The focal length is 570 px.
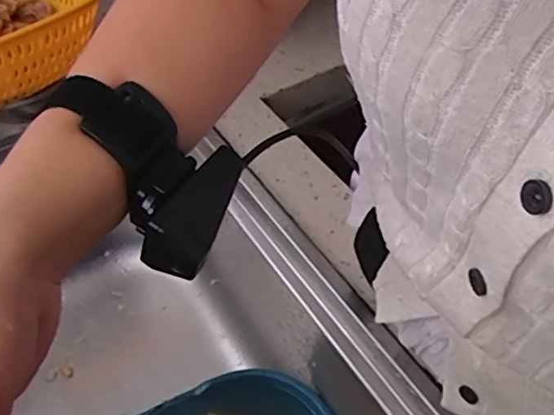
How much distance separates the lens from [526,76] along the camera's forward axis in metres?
0.176

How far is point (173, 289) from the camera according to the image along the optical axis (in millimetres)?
671

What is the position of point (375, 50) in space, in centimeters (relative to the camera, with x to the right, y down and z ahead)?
(3.5, -5.7, 20.7)

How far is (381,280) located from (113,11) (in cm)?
23.2

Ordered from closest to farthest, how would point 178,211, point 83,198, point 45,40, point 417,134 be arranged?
1. point 417,134
2. point 83,198
3. point 178,211
4. point 45,40

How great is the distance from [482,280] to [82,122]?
179mm

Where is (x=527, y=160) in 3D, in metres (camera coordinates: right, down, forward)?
(0.079, -0.015, 0.187)

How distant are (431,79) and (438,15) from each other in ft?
0.068

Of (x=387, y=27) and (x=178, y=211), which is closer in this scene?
(x=387, y=27)

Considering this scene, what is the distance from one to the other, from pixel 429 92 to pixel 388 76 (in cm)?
1.7

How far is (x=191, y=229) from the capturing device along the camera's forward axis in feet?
0.860

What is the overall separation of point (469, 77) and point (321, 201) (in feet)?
1.107

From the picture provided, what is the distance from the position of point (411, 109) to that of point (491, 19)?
0.041m

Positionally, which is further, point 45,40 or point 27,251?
point 45,40

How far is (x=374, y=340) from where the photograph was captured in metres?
0.429

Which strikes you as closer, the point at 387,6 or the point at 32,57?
the point at 387,6

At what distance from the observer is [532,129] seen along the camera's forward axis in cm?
18.2

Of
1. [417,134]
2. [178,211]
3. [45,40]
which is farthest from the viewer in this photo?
[45,40]

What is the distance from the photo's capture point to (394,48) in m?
0.200

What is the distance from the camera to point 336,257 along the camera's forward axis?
1.583ft

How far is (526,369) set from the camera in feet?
0.842

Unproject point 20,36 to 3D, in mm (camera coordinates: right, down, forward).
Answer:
(-211, -141, 447)

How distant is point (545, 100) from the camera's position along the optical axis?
0.175 m
